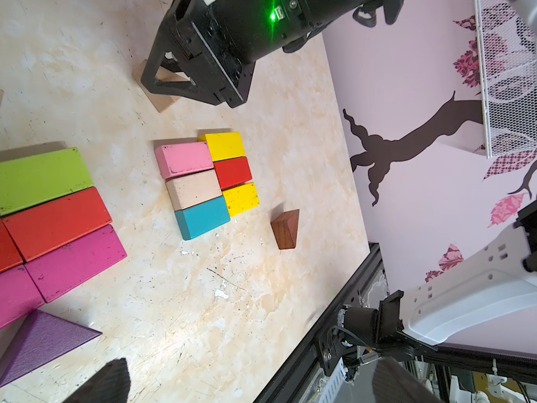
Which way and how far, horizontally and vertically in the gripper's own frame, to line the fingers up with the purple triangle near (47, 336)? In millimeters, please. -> left: 123 mm; down: 42 mm
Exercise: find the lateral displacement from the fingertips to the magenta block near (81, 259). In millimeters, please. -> left: 122 mm
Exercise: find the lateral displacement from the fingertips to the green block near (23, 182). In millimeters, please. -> left: 148 mm
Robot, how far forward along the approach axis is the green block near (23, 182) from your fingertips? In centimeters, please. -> roughly 10 cm
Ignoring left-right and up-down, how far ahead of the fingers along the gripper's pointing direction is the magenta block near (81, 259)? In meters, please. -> roughly 0.10 m
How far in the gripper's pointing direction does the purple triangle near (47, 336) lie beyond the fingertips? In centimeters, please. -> roughly 5 cm
